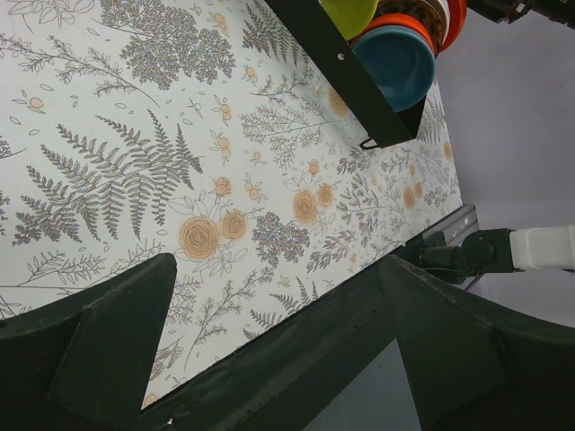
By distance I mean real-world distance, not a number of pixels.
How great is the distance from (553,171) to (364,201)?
445 millimetres

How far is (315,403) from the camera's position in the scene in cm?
40.2

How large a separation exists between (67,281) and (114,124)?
12.5cm

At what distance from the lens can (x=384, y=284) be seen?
0.145 metres

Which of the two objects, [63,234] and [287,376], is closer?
[63,234]

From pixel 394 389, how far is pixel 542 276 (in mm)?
457

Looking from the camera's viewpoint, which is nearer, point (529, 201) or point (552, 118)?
point (552, 118)

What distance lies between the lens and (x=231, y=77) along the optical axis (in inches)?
14.31

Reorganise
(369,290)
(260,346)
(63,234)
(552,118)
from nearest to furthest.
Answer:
(63,234), (260,346), (369,290), (552,118)

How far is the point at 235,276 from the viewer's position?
34.5 centimetres

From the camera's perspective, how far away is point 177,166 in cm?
31.4

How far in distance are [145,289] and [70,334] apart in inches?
1.63

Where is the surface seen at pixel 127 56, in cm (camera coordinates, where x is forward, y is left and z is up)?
(29.2, 12.8, 13.6)

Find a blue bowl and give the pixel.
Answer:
(396,68)

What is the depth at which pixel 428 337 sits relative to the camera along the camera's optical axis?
0.103 meters

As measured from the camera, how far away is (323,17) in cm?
36.8

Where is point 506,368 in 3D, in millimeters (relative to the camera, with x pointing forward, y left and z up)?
(68, -44, -29)

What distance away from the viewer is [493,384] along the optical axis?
72mm
